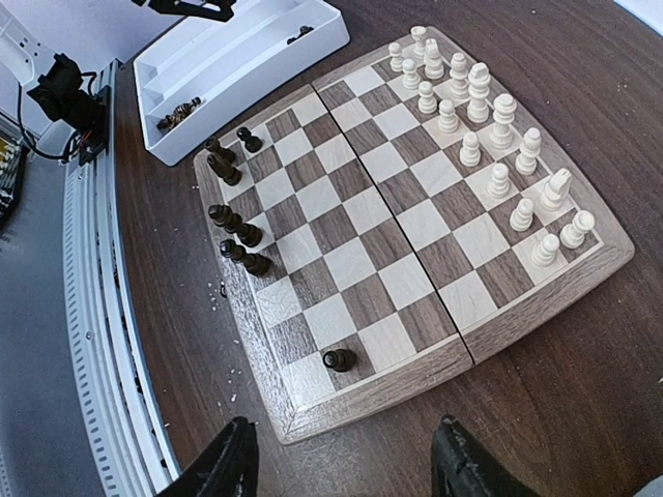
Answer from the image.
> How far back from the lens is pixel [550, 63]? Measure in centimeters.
Maybe 27.8 centimeters.
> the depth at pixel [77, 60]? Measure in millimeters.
Close to 552 millimeters.
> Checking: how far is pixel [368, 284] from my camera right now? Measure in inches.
Around 9.3 inches.
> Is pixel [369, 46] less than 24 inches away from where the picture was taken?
yes
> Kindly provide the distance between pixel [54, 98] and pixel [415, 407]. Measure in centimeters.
I get 62.1 centimeters.
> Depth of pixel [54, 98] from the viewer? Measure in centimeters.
39.0 centimeters, roughly.
